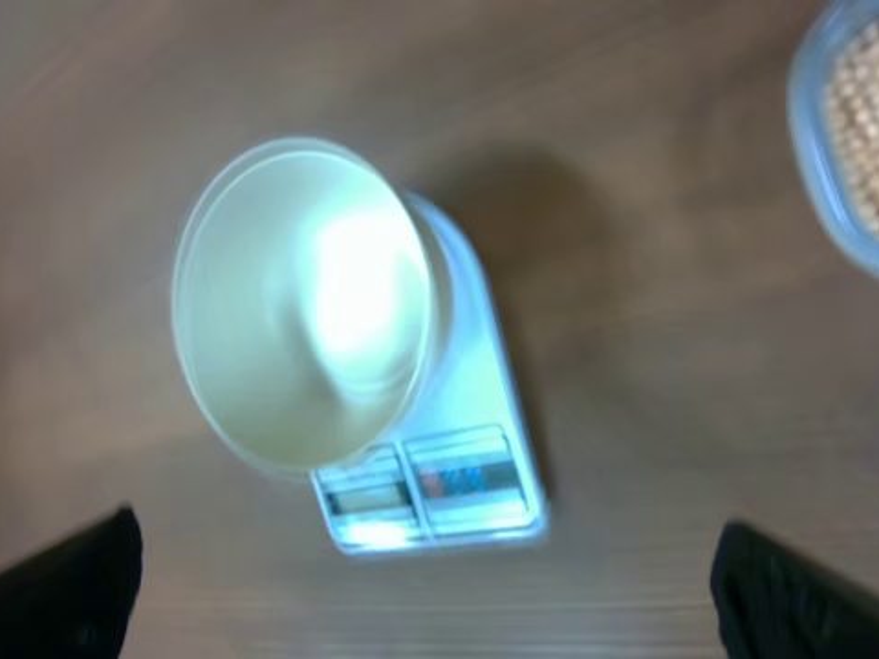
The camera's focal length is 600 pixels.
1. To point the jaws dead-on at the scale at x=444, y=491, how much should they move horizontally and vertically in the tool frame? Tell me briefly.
It's 8 mm to the right and 167 mm down.
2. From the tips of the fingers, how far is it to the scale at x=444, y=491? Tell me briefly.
Looks like 271 mm.
